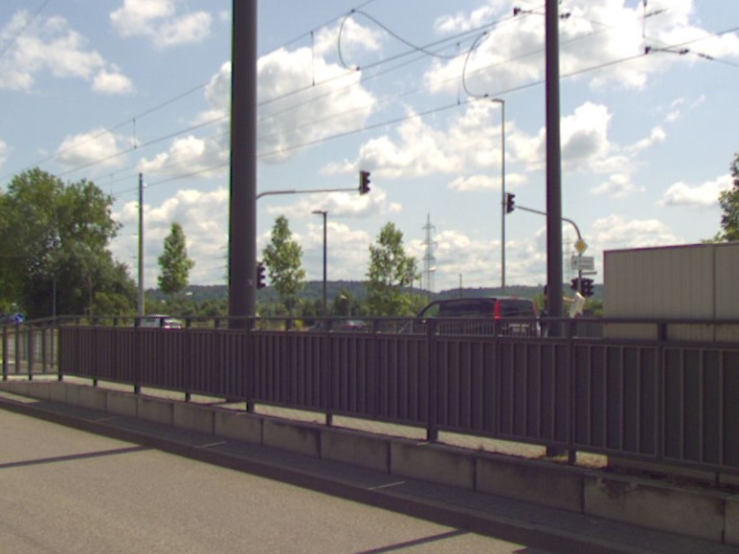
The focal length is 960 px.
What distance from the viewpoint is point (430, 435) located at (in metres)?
7.85

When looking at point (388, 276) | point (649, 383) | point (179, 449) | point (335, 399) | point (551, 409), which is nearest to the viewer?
point (649, 383)

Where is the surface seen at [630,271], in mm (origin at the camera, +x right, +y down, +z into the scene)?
(1639, -33, 6029)

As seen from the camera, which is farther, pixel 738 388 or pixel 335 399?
pixel 335 399

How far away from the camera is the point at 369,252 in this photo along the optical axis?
57329 mm

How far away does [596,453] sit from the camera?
598 cm

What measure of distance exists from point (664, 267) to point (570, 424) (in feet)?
3.89

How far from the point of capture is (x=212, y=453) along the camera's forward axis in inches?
360

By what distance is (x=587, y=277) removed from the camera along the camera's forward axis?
42.9 meters

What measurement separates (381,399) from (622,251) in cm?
262

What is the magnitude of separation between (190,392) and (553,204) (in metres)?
5.51

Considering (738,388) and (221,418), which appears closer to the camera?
(738,388)

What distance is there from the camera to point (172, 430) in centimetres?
1062

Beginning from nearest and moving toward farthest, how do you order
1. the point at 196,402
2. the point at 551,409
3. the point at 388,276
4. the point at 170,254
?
1. the point at 551,409
2. the point at 196,402
3. the point at 388,276
4. the point at 170,254

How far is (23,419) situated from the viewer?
13.5m

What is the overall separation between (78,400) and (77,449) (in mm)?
2844

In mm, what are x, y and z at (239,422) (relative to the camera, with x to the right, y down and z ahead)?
(-1296, 1414, 9469)

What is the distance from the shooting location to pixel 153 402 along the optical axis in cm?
1136

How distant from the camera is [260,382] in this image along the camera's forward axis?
31.3ft

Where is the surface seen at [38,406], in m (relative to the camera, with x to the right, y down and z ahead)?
(-4.87, 1.85, 13.99)

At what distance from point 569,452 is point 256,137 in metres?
6.01

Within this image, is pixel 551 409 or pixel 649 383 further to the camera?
pixel 551 409

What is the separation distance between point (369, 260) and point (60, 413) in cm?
4464
